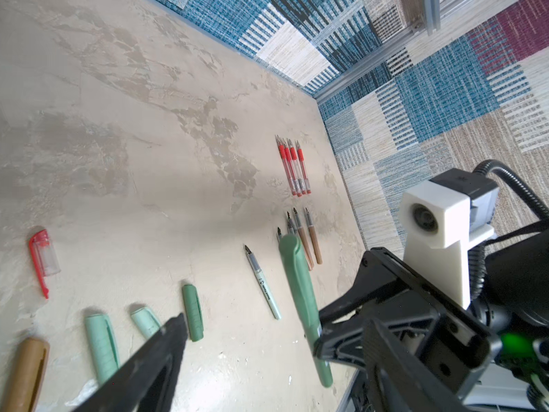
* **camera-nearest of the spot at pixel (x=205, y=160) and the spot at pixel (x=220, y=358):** the spot at pixel (x=220, y=358)
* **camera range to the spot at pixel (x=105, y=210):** 23.8 cm
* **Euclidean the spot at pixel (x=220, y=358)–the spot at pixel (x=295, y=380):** 15.7 cm
